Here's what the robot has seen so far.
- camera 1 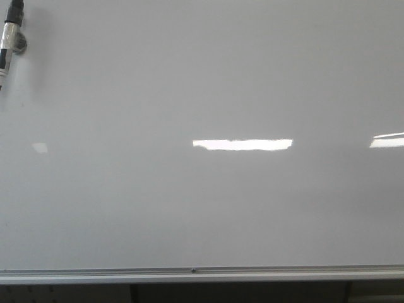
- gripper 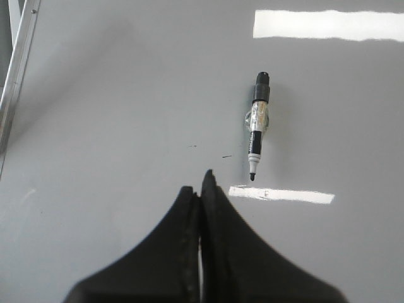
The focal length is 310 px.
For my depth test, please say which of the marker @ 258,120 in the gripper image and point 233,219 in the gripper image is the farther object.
marker @ 258,120 in the gripper image

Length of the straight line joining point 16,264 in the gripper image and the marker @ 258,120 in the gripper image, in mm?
321

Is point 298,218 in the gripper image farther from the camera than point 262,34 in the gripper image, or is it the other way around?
point 262,34 in the gripper image

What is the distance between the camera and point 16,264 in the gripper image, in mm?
351

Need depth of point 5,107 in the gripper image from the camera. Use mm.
400

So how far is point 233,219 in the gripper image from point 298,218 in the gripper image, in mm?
294

